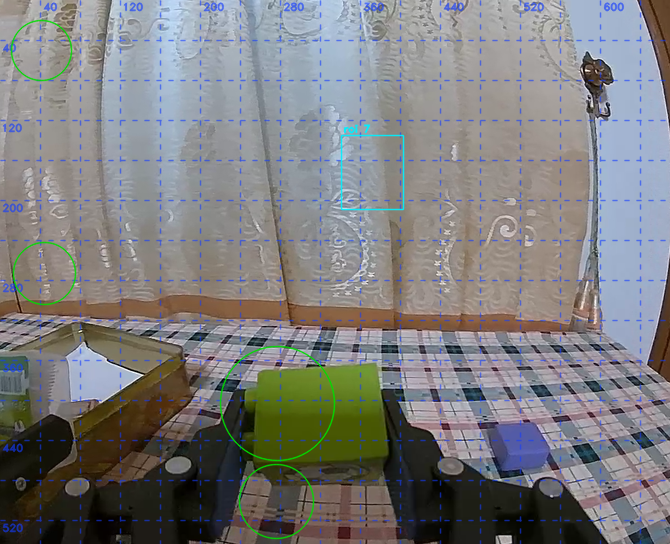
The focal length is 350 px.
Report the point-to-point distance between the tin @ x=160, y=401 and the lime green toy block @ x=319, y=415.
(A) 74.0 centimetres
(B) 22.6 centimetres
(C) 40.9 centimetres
(B)
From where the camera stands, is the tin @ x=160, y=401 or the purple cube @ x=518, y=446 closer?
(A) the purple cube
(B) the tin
(A)
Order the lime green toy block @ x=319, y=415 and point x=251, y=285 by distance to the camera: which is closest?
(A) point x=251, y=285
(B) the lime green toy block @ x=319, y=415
(B)
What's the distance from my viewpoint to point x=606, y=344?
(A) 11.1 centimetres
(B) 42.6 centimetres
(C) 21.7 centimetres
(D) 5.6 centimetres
(B)
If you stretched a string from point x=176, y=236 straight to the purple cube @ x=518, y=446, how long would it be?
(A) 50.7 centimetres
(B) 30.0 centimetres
(A)
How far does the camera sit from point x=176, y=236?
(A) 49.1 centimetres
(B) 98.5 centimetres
(A)
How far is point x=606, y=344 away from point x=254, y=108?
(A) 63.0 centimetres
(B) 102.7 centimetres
(A)
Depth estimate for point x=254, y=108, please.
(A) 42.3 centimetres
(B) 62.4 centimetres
(A)
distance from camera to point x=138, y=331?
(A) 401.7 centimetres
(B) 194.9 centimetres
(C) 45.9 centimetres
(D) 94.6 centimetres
(C)
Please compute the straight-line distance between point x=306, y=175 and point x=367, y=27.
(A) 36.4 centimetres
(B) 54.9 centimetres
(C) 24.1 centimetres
(C)
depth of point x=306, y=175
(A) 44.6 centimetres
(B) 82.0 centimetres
(A)
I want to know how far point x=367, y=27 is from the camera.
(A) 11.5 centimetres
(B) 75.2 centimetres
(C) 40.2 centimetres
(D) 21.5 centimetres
(C)
